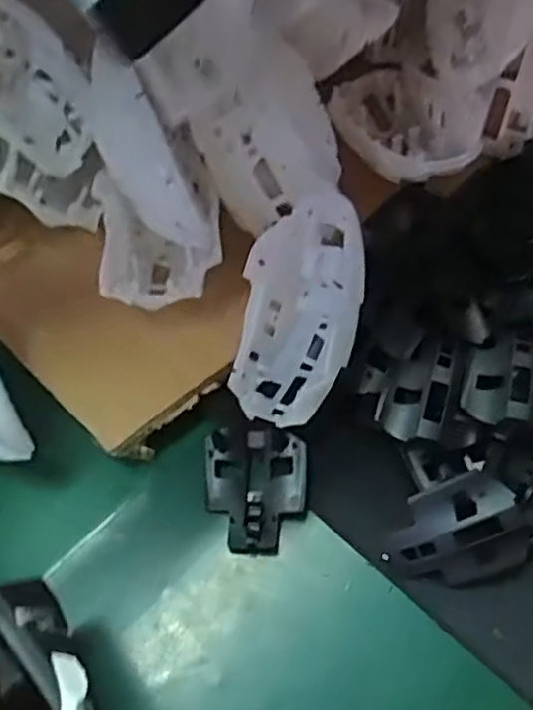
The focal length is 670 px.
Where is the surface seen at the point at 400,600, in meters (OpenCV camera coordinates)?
(0.066, 0.121, 0.313)

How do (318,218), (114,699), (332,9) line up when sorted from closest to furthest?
(114,699)
(318,218)
(332,9)

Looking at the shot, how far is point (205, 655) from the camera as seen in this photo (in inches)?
11.92

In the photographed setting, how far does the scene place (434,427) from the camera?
327 millimetres

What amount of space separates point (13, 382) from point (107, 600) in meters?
0.145

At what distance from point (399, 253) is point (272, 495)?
0.512ft

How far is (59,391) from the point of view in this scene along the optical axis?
1.270ft

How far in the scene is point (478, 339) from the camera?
0.364 m

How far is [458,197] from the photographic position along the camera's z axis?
436 millimetres

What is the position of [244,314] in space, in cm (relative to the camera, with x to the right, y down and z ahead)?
(-1.1, -1.9, 39.2)

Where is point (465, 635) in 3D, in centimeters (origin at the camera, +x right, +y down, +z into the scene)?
(9.7, 13.6, 30.2)

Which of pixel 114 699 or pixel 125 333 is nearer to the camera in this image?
pixel 114 699

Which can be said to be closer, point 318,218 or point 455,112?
point 318,218

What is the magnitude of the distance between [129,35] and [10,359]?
258 millimetres

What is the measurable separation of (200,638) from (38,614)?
8.4 centimetres

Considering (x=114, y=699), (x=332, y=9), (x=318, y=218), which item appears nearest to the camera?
(x=114, y=699)

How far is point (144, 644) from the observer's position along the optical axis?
308 millimetres

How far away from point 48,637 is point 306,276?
222mm

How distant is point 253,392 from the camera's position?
373mm

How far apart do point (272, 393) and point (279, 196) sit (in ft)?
0.349

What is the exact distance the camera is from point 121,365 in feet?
1.292

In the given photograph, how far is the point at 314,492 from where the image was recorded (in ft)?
1.148

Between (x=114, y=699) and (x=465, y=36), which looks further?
(x=465, y=36)
